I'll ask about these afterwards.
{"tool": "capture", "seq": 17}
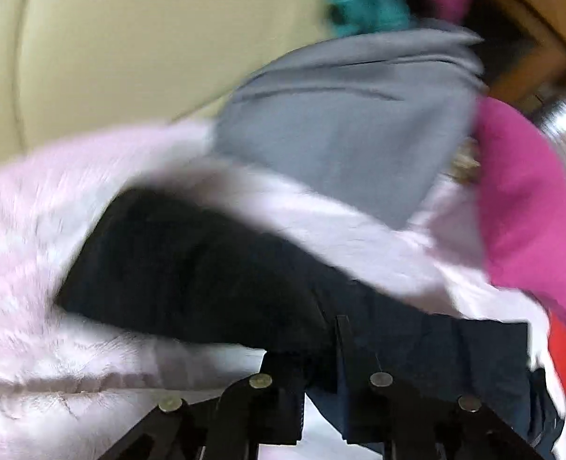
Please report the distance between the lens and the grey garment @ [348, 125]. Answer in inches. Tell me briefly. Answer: 12.2 inches, roughly.
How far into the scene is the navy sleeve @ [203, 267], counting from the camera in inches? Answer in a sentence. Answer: Its depth is about 6.9 inches.
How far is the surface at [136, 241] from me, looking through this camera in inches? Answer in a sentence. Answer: Its depth is about 6.9 inches.
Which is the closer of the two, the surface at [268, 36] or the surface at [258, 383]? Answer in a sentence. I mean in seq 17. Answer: It looks like the surface at [258, 383] is nearer.
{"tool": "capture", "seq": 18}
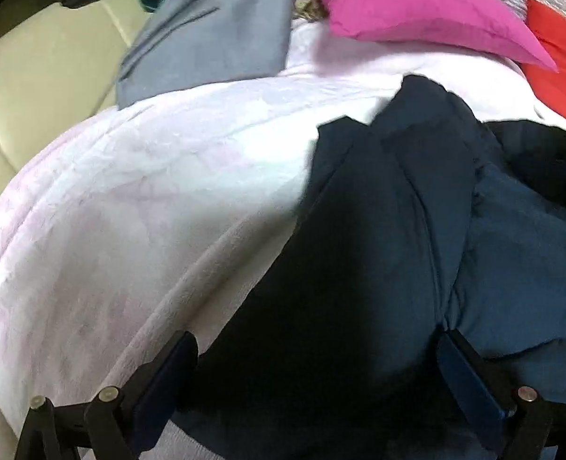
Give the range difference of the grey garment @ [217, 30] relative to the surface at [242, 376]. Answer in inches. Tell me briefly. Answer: Looks like 10.1 inches.
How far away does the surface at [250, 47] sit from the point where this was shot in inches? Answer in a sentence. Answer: That's 13.9 inches.
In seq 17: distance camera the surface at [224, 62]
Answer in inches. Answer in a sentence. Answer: The surface at [224, 62] sits about 9.8 inches away.
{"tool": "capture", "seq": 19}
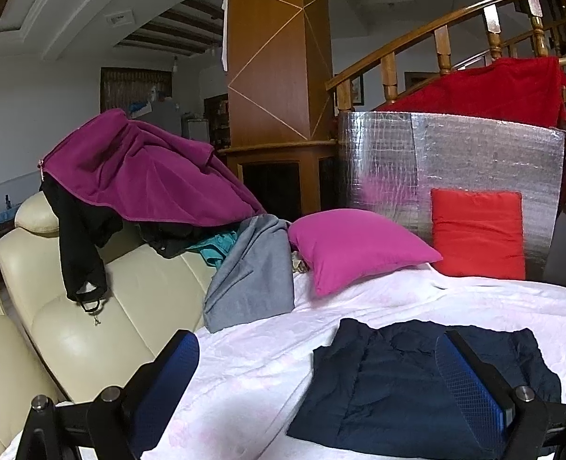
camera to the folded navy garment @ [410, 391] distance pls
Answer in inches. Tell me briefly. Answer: About 14.7 inches.
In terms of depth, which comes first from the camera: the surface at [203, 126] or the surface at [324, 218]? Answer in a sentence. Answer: I'd say the surface at [324, 218].
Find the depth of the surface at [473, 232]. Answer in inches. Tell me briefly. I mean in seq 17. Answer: 14.9 inches from the camera.
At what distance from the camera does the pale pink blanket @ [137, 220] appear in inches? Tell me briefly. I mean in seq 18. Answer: Depth: 7.8 inches.
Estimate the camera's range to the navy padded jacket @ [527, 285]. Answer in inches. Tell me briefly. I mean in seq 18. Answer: 3.4 inches, roughly.
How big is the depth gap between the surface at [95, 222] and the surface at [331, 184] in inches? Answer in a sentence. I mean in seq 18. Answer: The surface at [95, 222] sits 3.1 inches further back.
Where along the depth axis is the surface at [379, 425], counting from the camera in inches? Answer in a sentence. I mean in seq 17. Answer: I'd say 2.4 inches.
